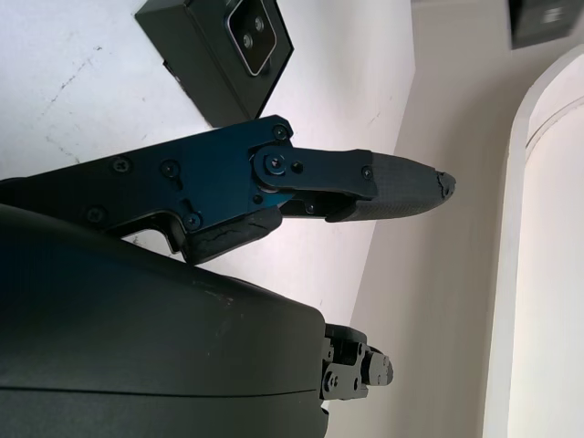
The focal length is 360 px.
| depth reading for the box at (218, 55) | 21 centimetres. |
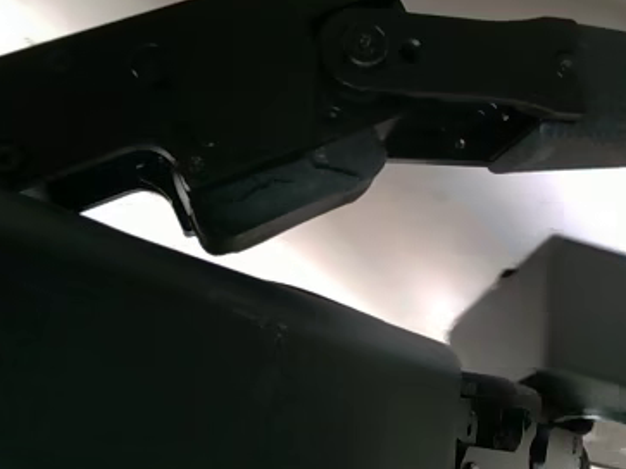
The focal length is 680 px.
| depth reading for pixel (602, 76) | 9 centimetres. |
